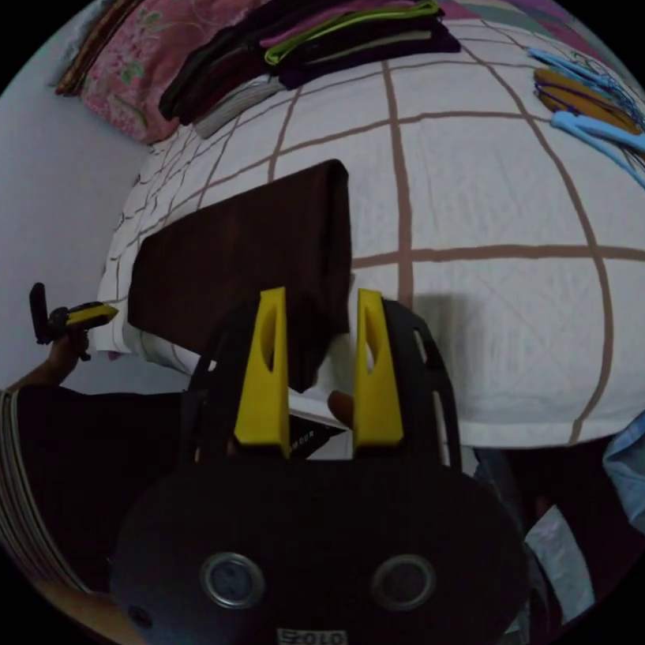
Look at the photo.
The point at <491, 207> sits one hundred ninety-eight millimetres from the camera.
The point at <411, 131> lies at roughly two hundred fifty-nine millimetres from the camera.
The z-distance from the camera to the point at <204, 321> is three hundred seventy-three millimetres.
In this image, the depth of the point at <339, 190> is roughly two hundred ninety-nine millimetres.
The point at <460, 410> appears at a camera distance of two hundred thirteen millimetres.
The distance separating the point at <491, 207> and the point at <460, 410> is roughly two hundred forty-three millimetres.
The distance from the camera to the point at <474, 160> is two hundred ten millimetres.
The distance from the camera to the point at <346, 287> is two hundred seventy-seven millimetres.
